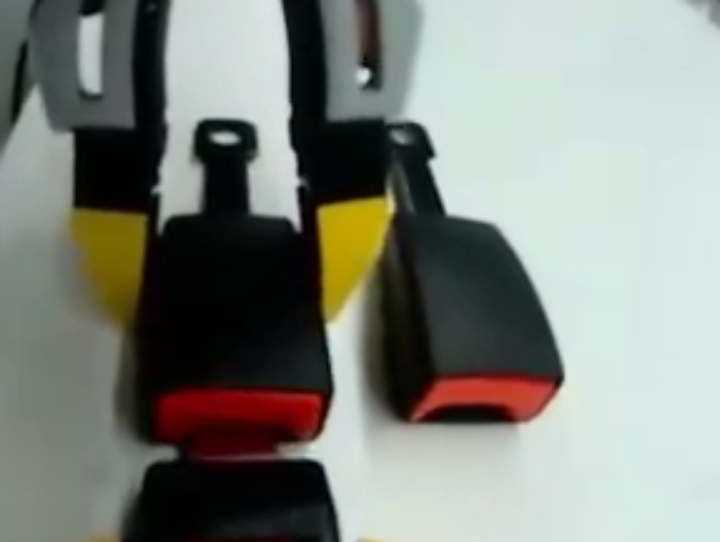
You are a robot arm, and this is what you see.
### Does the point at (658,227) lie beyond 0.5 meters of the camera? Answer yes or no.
No

